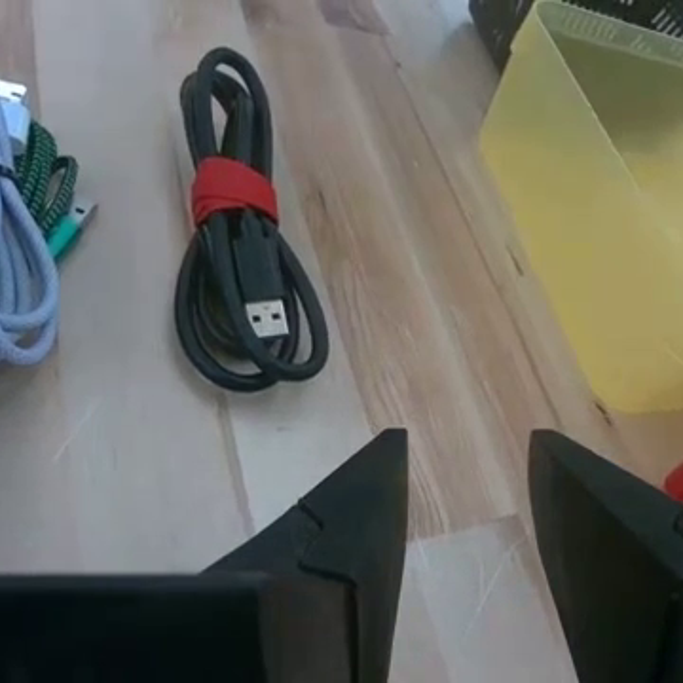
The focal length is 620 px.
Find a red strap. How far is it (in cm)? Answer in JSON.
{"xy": [230, 186], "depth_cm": 20.0}
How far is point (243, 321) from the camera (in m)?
0.184
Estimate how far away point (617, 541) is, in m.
0.071
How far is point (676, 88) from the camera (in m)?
0.354
